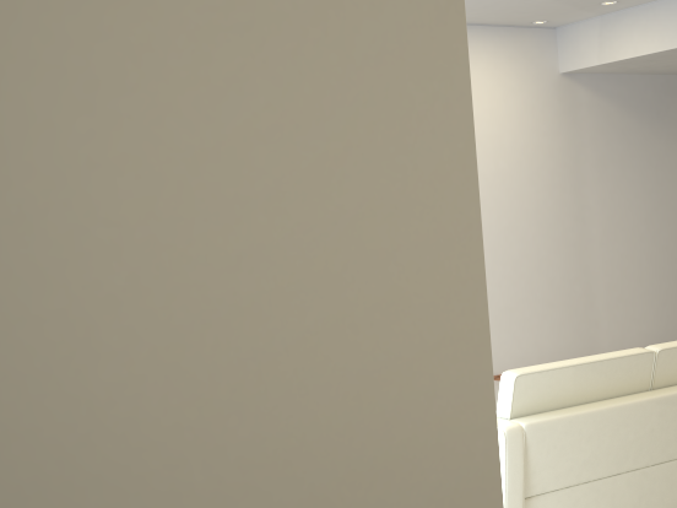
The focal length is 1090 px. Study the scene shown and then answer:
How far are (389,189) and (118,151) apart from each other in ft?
1.72

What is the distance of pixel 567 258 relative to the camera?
1005 cm

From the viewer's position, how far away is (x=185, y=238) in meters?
1.79

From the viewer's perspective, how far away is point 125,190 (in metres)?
1.73

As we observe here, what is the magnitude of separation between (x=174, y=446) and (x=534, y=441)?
2.64m

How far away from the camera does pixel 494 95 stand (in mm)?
9640

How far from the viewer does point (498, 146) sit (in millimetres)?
9653

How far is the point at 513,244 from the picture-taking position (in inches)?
383

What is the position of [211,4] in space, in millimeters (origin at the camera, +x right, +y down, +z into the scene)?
(-215, -423, 1812)

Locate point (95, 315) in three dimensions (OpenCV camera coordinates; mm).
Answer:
(-379, 95, 1707)

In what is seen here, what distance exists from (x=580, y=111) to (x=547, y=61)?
59 cm

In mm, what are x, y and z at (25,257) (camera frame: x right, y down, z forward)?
(-474, 4, 1650)

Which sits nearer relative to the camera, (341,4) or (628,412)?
(341,4)

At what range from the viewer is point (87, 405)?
5.58 ft

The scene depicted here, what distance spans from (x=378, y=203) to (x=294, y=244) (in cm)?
19

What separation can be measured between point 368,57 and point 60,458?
0.87 m

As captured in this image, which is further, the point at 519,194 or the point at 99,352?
the point at 519,194

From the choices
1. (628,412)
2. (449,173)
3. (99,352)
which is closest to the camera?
(99,352)

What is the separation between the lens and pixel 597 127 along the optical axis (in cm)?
1029

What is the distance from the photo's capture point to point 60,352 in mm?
1679

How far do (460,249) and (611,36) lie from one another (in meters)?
7.92

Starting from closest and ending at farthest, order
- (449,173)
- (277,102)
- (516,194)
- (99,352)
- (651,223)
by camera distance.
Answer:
(99,352), (277,102), (449,173), (516,194), (651,223)
